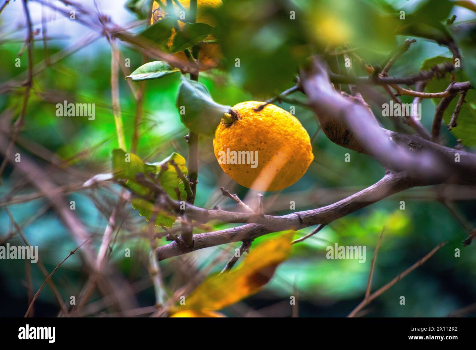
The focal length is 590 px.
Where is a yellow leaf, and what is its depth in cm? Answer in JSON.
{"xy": [242, 277], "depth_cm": 36.1}
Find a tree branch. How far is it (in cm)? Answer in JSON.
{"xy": [284, 220], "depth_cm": 48.0}
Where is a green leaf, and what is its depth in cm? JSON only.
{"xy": [142, 191], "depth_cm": 47.8}
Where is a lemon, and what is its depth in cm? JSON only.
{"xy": [263, 146], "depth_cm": 47.2}
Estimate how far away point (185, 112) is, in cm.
41.1
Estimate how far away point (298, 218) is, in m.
0.487
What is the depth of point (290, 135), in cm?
48.3
